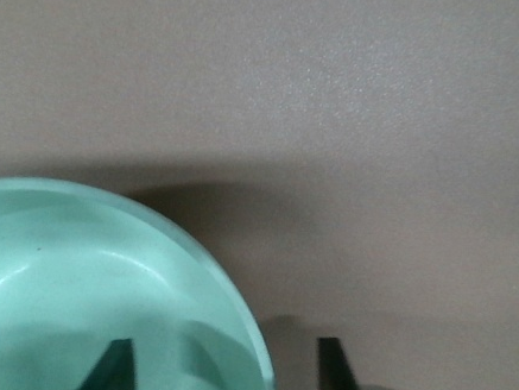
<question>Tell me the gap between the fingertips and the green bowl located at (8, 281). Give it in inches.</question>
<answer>3.2</answer>
